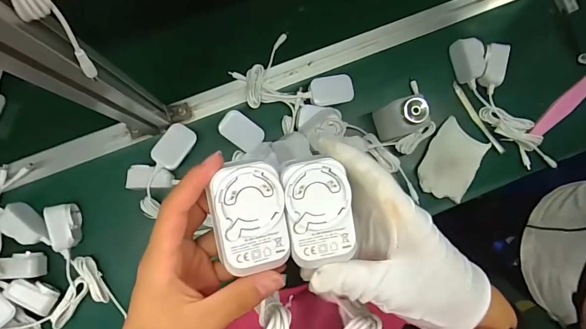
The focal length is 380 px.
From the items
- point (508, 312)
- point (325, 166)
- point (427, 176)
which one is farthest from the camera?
point (427, 176)

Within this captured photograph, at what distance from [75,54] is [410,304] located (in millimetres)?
310

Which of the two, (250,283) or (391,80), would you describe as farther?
(391,80)

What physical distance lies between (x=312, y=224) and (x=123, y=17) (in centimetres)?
55.6

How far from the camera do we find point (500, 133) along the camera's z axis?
0.63 m

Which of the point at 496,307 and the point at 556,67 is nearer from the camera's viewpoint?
the point at 496,307

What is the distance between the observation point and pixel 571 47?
0.67 metres

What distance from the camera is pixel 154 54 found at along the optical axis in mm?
663

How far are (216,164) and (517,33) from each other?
2.218 ft

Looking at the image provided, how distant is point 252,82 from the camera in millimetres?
609

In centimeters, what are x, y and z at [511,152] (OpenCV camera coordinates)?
(37.2, -2.0, 64.0)

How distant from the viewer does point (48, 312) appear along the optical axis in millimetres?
564

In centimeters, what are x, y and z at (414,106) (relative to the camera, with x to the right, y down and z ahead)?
(17.1, -8.2, 52.7)

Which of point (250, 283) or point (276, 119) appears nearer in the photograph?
point (250, 283)

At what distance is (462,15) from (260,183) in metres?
0.61

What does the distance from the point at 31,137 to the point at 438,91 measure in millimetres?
740

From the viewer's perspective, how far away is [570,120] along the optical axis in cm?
65.5

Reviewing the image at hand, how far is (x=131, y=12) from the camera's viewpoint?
61.7 cm

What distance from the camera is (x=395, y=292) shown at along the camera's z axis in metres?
0.23

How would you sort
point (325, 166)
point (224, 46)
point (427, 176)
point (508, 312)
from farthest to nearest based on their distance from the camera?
point (224, 46)
point (427, 176)
point (508, 312)
point (325, 166)

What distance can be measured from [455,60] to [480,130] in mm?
129

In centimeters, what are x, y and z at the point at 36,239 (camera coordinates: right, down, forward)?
(-38.5, 11.2, 56.5)

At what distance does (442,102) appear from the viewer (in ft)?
2.12
